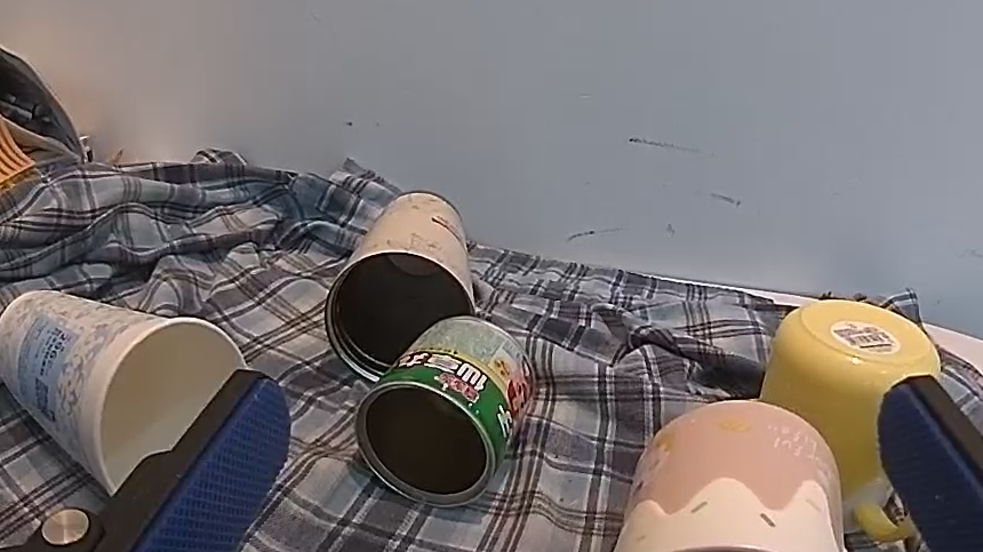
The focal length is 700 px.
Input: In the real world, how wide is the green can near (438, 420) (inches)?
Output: About 2.4 inches
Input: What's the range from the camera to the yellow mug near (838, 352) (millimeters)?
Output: About 288 millimeters
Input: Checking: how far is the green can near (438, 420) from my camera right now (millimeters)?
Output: About 287 millimeters
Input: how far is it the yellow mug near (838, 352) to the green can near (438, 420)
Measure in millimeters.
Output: About 177 millimeters
